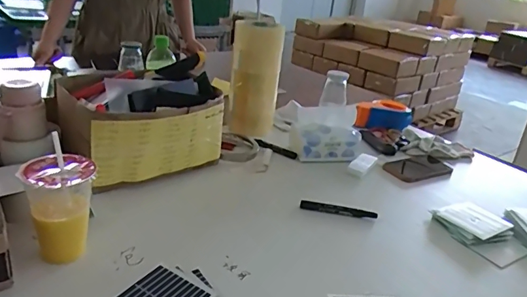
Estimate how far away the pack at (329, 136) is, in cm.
96.3
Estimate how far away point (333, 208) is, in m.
0.756
